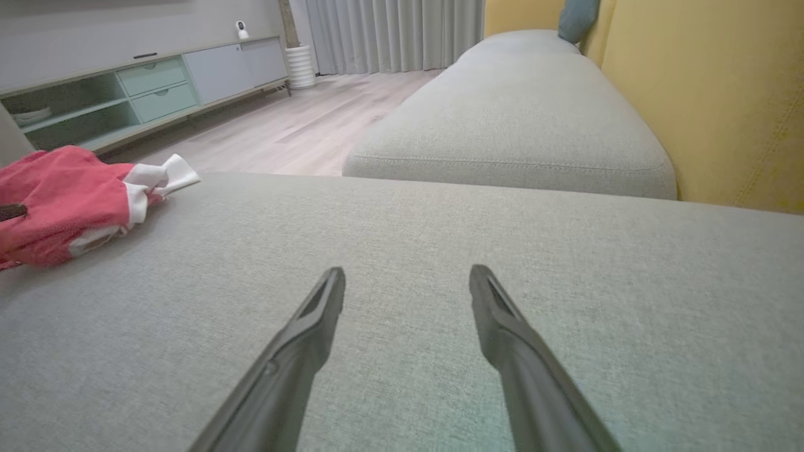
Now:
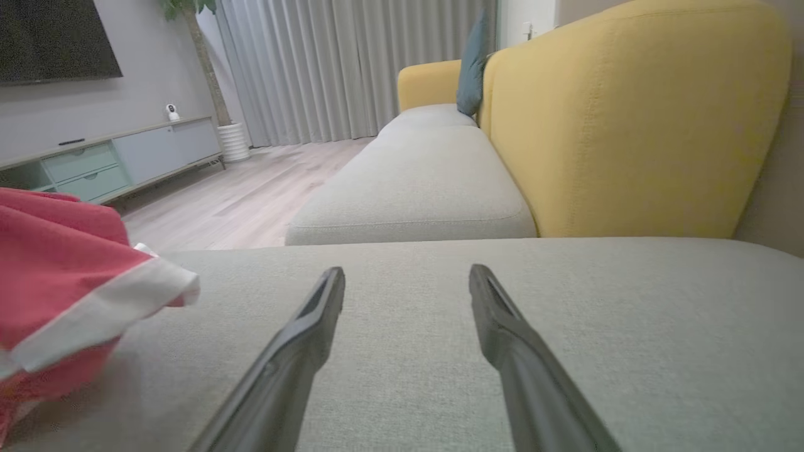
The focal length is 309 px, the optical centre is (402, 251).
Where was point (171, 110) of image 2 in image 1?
[240, 28]
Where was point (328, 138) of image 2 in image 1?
[397, 68]
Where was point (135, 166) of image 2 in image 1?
[203, 84]
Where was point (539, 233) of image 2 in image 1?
[680, 196]
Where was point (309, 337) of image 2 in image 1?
on the gripper
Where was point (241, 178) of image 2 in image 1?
[305, 106]
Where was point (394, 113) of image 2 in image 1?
[476, 41]
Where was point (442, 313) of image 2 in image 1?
[589, 314]
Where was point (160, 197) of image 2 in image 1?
[227, 120]
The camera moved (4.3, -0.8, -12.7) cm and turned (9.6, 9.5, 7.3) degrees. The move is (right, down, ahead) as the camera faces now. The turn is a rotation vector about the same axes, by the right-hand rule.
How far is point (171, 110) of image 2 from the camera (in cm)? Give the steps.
Same point in image 1: (240, 28)
Lens distortion: small
Corrected for the turn = (240, 28) rotated by (-9.6, -9.5, -7.3) degrees = (163, 104)
Disparity in x = 163 - 171 = -8 px, too small to triangulate
Estimated depth ≈ 271.4 cm
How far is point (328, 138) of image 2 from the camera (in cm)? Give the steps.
Same point in image 1: (397, 68)
Lens distortion: small
Corrected for the turn = (397, 68) rotated by (-9.6, -9.5, -7.3) degrees = (329, 134)
Disparity in y = 134 - 138 = -4 px, too small to triangulate
Estimated depth ≈ 383.5 cm
